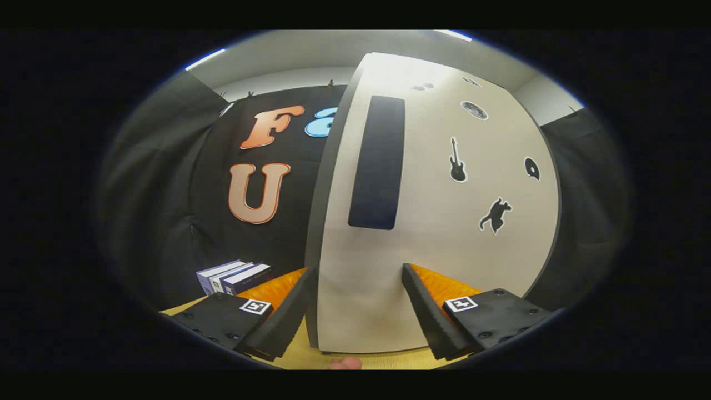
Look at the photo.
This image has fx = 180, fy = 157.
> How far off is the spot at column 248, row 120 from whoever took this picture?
74.5 centimeters.
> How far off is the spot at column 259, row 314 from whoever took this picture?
6.7 centimeters.
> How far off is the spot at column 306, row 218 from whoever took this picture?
66.6 centimeters.
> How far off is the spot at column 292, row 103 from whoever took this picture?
76.0 centimeters.
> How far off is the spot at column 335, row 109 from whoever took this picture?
73.9 centimeters.
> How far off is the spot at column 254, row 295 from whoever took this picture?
9.2 centimeters.
